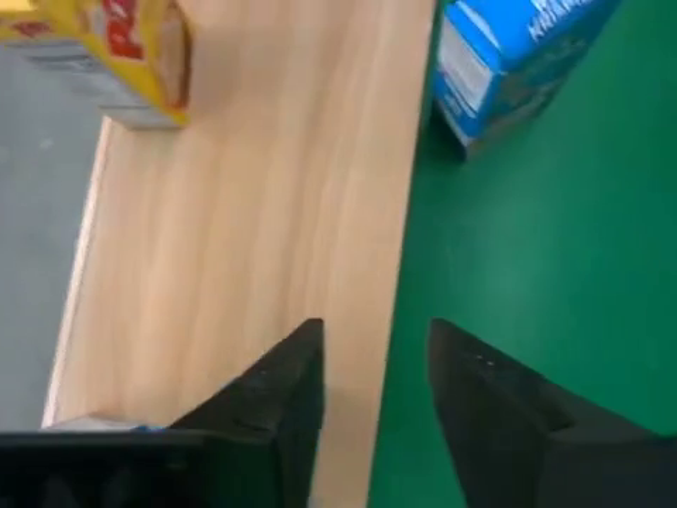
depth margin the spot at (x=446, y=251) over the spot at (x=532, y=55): 10.3 centimeters
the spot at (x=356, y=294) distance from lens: 26.4 centimeters
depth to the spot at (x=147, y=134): 29.1 centimeters
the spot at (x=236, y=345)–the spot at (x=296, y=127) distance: 13.6 centimeters
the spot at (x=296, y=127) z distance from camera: 28.0 centimeters
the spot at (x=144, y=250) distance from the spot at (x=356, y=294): 13.4 centimeters
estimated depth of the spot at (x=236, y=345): 26.8 centimeters
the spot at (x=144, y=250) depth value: 28.1 centimeters
